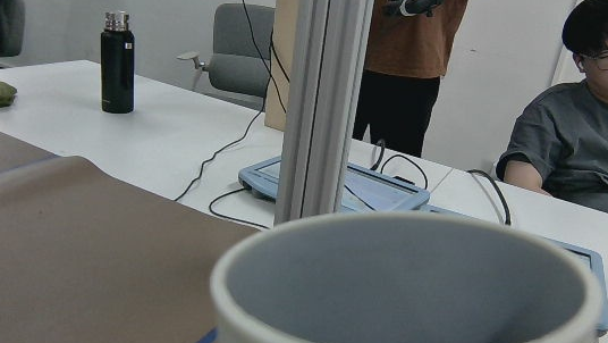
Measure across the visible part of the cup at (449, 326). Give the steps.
Physical span ≈ 7.4 cm
Opposite edges: (218, 326), (594, 326)
Apparent span = 594 - 218 = 376 px
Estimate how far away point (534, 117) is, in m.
1.356
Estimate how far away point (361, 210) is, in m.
0.870
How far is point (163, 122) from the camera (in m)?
1.214
